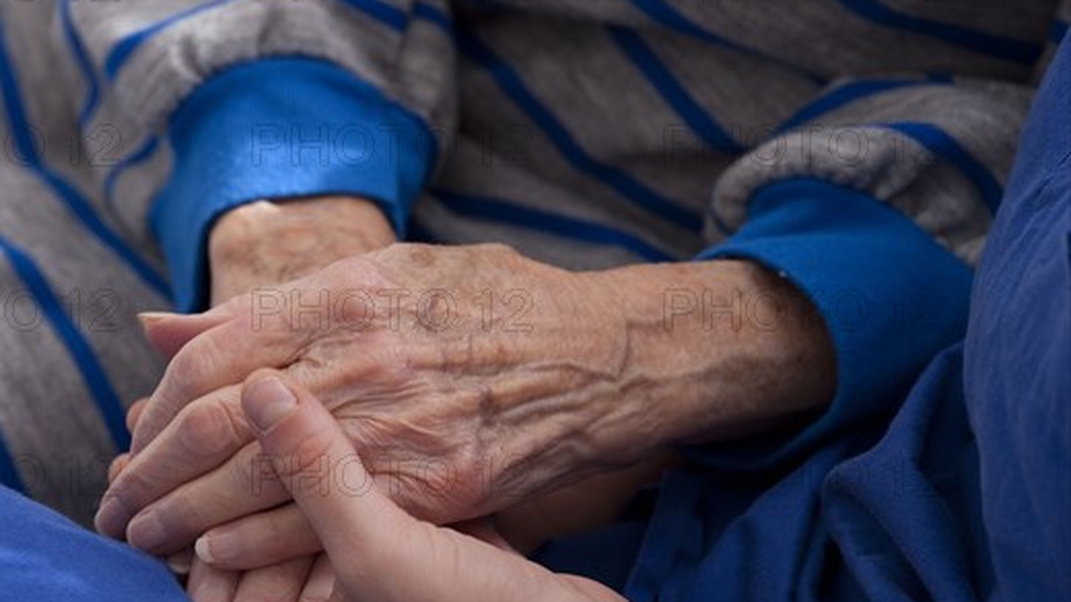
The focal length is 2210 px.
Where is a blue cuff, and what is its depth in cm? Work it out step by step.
Location: (851, 297)
Edges: (833, 431), (861, 192)
Size in the image = sqrt((861 - 833)^2 + (431 - 192)^2) = 241 px
Actual size: about 7.5 cm
Distance = focal length * actual size / size in the image = 2210 * 7.5 / 241 = 68.8 cm
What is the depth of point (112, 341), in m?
0.768
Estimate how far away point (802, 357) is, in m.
0.690
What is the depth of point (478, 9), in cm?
82.2
